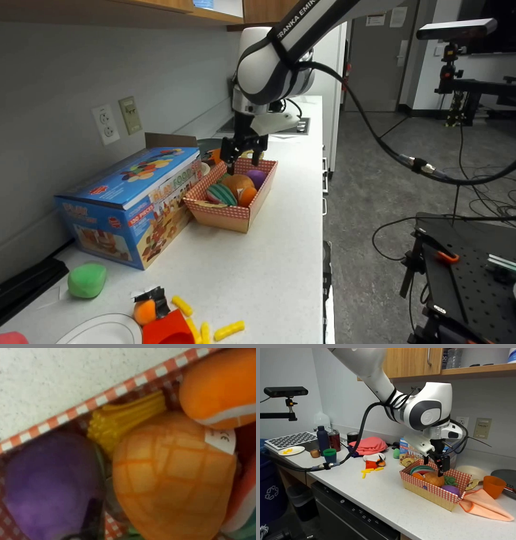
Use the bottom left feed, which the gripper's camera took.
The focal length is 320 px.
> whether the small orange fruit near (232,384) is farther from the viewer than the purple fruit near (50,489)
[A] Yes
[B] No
B
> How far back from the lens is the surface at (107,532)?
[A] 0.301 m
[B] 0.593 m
A
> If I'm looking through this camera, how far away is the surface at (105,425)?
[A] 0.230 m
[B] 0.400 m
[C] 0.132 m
A
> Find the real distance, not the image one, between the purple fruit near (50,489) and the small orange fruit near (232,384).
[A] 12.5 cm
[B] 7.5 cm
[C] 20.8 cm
A
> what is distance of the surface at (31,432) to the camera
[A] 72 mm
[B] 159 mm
B
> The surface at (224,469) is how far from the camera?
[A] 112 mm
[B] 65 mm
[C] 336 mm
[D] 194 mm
D
